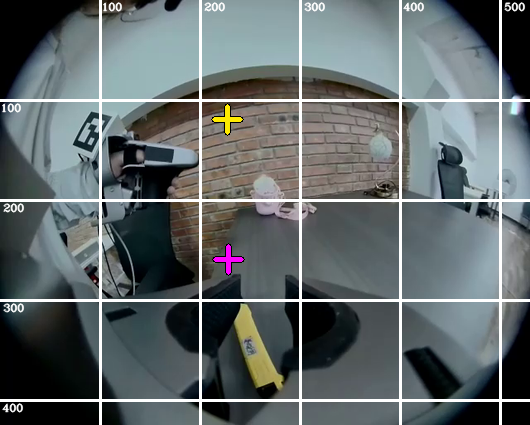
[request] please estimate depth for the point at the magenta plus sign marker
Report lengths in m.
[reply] 0.306
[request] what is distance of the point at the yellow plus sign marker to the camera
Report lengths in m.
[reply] 0.534
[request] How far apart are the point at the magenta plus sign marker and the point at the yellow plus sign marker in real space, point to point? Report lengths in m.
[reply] 0.645
